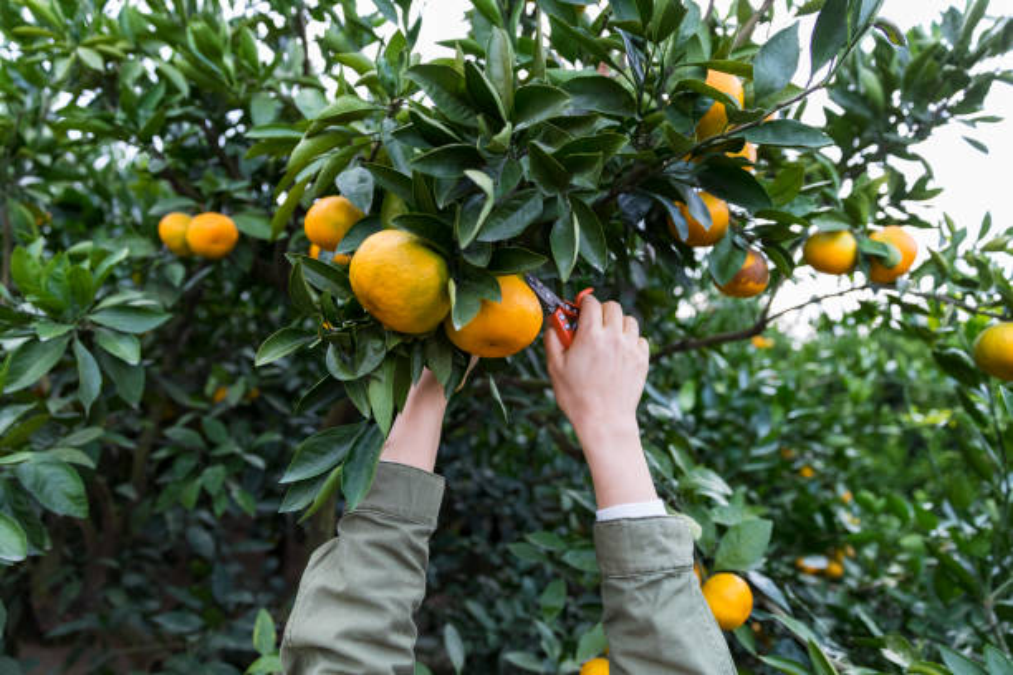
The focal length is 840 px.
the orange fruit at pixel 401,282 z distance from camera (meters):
0.677
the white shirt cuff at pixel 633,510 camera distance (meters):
0.796
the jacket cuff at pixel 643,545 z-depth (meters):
0.777
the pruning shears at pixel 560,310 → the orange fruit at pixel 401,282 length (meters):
0.223
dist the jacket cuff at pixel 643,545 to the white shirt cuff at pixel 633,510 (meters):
0.035
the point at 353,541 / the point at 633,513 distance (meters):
0.265
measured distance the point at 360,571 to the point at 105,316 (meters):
0.531
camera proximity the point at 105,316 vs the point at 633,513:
point at 633,513
